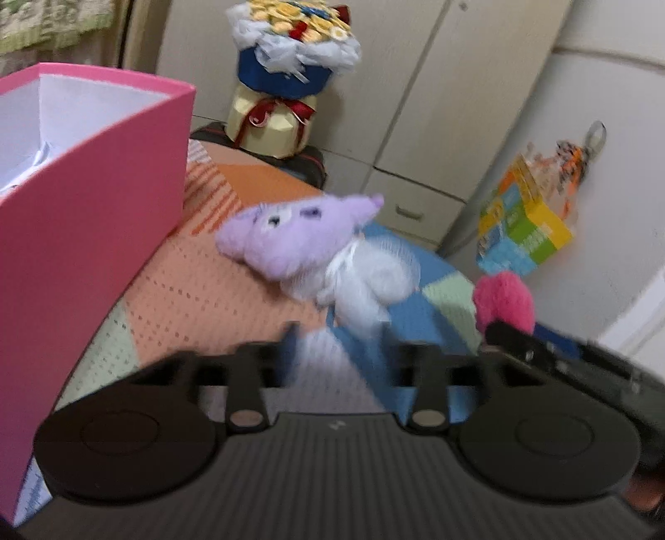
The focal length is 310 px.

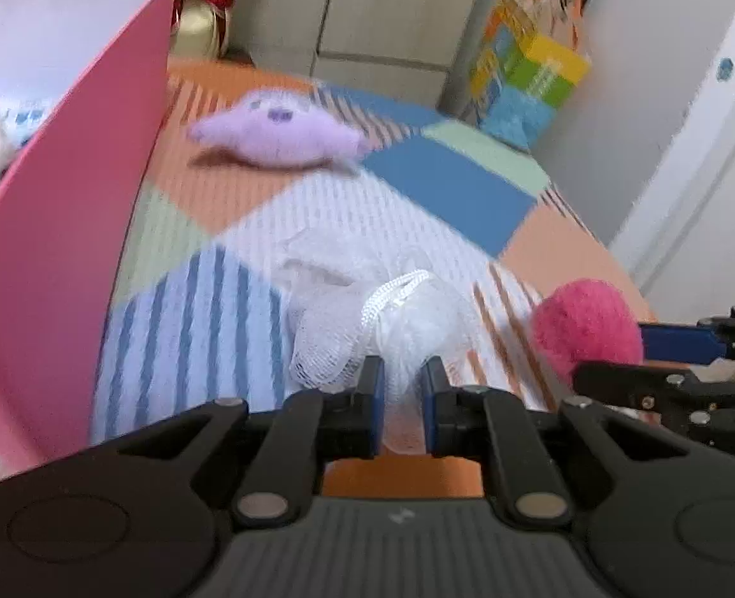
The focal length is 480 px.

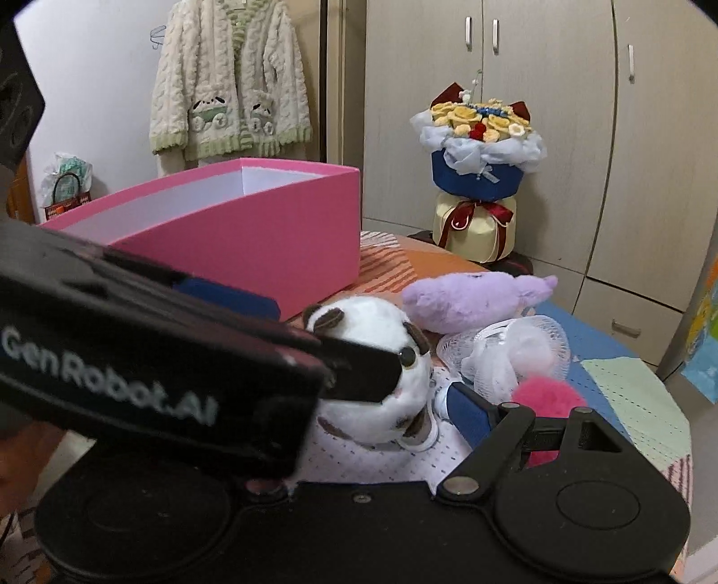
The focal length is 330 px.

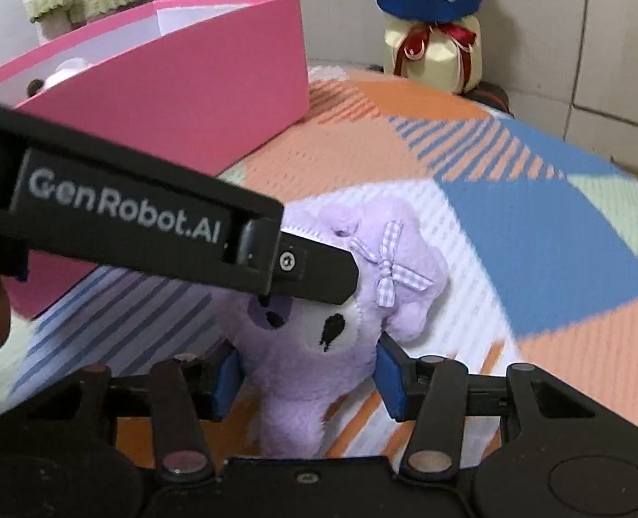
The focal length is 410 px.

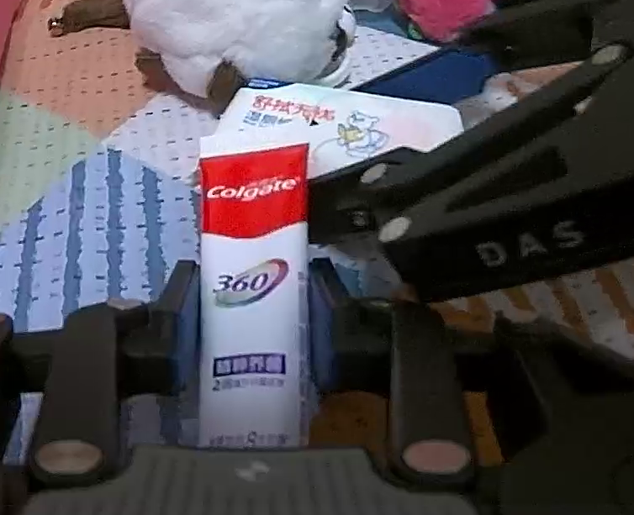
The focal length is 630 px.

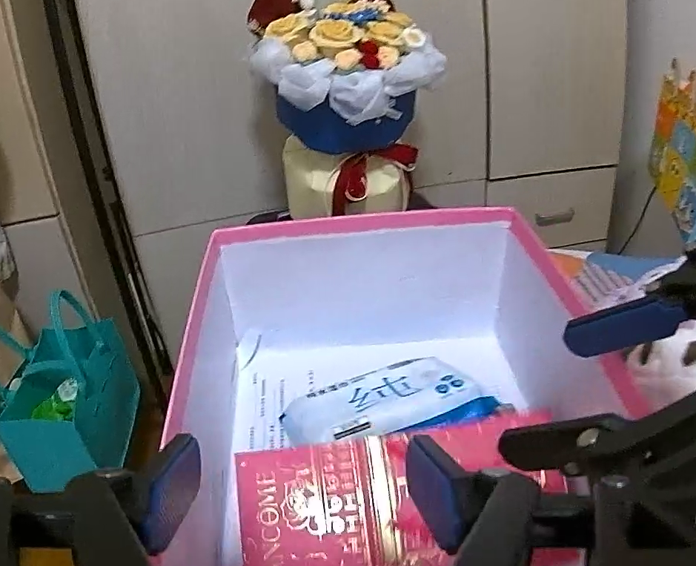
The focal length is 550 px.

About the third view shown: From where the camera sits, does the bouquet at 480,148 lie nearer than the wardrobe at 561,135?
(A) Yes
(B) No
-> A
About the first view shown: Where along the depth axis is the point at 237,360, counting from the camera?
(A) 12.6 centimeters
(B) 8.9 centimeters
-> B
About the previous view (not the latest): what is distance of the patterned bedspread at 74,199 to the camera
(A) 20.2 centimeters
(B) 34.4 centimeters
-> A
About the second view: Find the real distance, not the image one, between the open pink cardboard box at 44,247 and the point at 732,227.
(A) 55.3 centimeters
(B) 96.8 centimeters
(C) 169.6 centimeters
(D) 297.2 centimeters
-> B
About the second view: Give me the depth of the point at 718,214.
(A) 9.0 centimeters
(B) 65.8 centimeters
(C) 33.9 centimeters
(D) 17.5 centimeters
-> B
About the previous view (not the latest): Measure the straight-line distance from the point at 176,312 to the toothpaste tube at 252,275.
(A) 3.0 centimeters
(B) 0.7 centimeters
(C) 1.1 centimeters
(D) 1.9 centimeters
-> A
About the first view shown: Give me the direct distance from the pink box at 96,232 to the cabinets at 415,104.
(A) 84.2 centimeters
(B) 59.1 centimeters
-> A
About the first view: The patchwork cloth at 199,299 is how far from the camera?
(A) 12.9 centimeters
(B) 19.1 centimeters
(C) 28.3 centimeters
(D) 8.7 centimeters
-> B
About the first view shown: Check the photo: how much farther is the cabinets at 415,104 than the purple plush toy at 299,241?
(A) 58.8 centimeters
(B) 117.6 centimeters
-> A
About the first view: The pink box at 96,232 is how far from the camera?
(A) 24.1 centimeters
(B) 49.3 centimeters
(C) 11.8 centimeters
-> C
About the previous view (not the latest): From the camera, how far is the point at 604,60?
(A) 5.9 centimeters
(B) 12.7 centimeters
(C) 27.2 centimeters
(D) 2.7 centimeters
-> B
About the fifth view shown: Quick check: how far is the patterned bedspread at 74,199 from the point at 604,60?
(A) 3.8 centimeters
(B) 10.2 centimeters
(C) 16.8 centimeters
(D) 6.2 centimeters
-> C
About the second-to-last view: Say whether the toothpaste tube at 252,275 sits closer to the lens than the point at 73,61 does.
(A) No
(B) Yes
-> B
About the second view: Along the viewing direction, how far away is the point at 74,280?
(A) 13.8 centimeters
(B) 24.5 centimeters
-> A
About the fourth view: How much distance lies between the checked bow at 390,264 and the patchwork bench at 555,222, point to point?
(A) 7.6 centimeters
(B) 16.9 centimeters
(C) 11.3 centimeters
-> B
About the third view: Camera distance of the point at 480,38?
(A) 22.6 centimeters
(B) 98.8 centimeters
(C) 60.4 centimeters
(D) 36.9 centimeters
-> C
